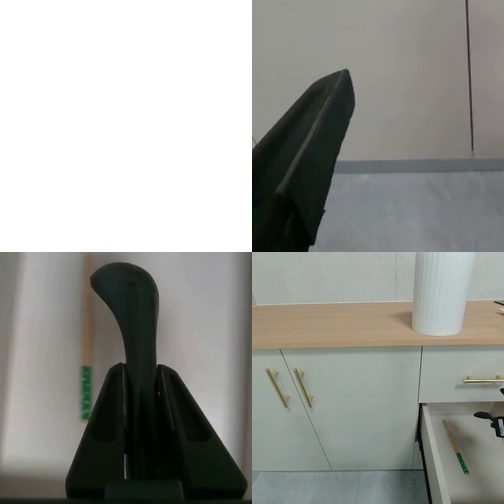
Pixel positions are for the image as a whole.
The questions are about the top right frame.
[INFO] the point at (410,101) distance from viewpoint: 723 millimetres.
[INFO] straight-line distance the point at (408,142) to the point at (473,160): 199 millimetres.
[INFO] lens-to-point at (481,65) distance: 635 millimetres.
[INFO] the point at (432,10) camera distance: 575 millimetres.
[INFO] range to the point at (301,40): 660 millimetres.
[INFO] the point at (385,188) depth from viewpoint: 968 millimetres.
